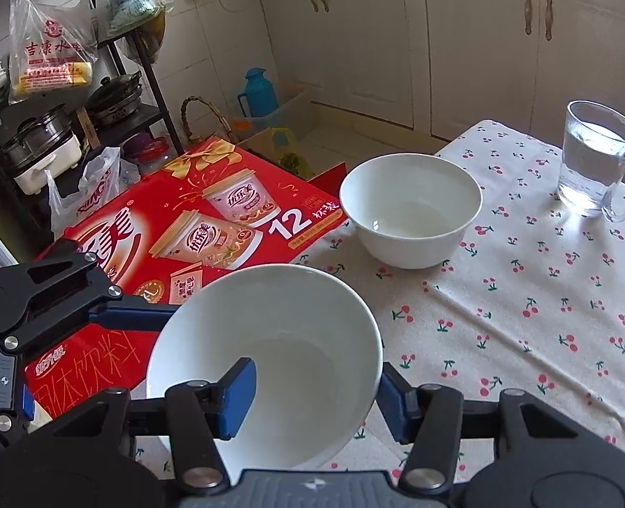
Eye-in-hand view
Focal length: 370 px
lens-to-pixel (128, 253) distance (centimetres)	42.2
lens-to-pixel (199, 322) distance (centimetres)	16.7
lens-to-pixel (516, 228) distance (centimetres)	31.0
